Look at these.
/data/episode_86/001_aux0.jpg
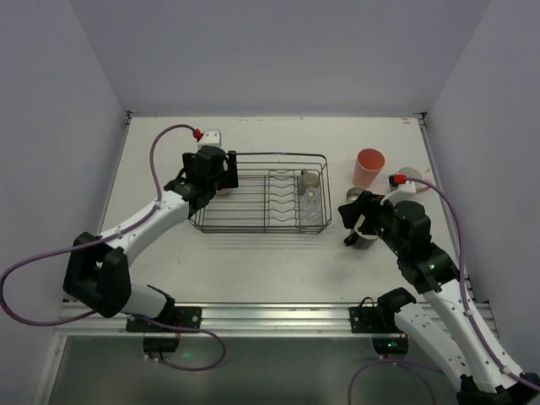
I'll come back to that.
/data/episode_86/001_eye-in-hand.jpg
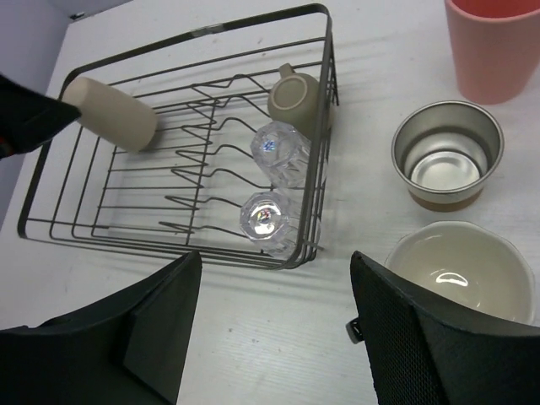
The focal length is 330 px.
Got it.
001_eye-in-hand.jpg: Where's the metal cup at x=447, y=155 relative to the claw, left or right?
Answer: Right.
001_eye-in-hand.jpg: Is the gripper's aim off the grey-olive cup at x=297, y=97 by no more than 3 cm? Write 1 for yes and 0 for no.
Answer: 0
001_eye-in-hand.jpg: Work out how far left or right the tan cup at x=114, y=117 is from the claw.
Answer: Left: 21.6 cm.
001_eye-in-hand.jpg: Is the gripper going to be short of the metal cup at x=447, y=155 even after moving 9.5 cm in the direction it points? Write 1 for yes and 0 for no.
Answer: 1
